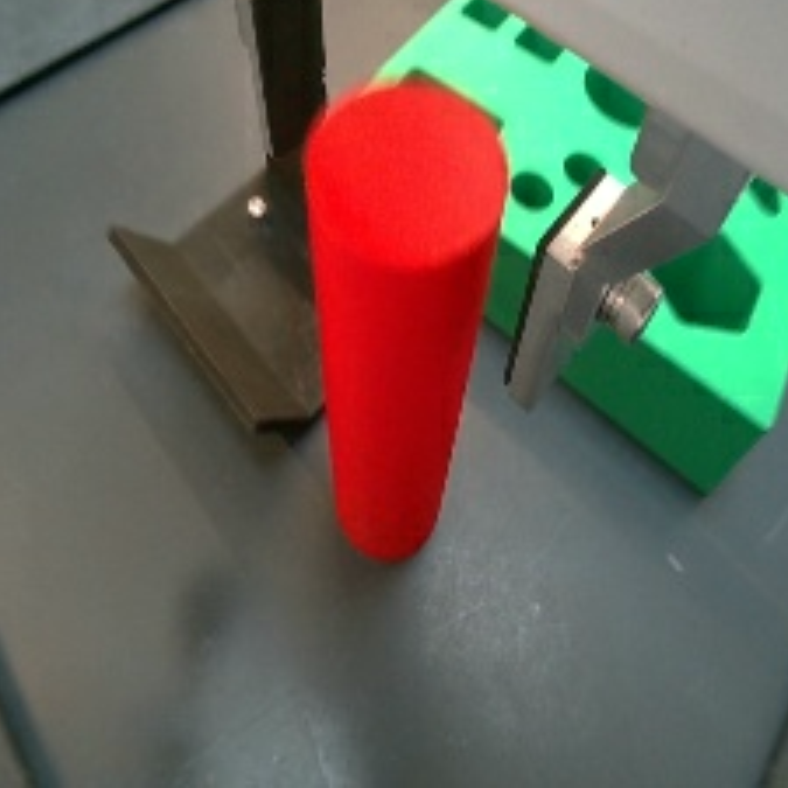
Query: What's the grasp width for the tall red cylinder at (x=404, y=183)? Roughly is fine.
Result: 4 cm, roughly.
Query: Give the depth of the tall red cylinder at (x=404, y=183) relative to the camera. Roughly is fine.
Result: I'd estimate 13 cm.
